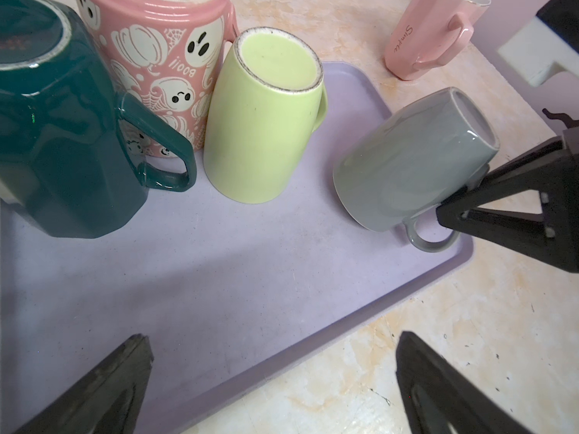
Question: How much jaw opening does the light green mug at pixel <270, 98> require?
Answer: Around 7.0 centimetres

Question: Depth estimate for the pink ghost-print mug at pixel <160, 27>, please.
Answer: Around 13.4 centimetres

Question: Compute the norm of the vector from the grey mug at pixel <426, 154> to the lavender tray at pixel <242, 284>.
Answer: Around 15.6 centimetres

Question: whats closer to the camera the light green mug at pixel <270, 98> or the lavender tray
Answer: The light green mug

